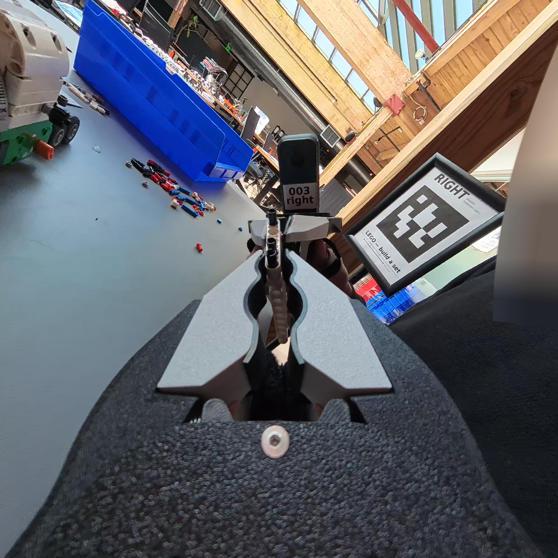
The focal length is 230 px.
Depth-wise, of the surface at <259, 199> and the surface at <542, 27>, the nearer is the surface at <542, 27>.
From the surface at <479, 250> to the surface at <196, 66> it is 5.5 m.
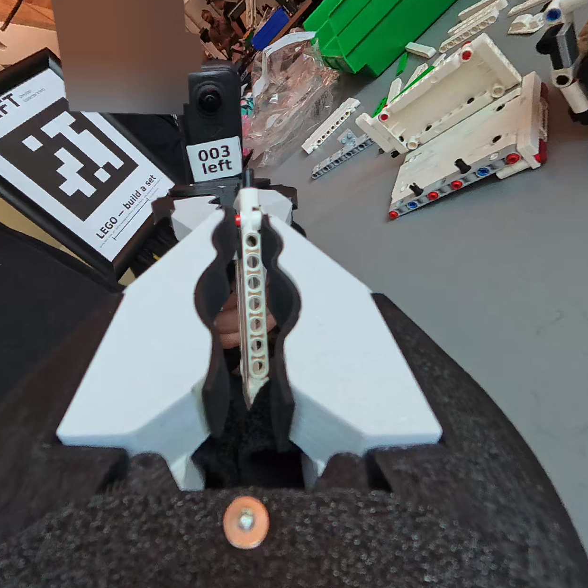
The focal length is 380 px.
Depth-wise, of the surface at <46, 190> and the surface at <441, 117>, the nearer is the surface at <441, 117>.
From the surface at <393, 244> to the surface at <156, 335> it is 0.2 m.
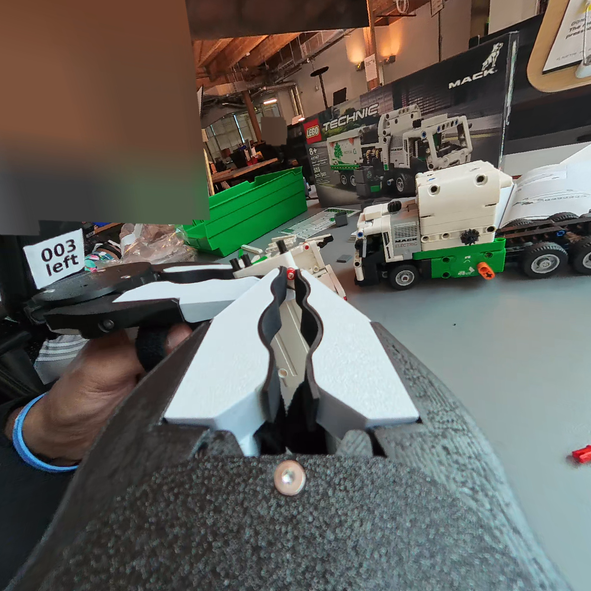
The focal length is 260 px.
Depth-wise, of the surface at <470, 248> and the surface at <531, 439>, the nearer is the surface at <531, 439>.
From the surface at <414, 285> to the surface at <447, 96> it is 0.3 m.
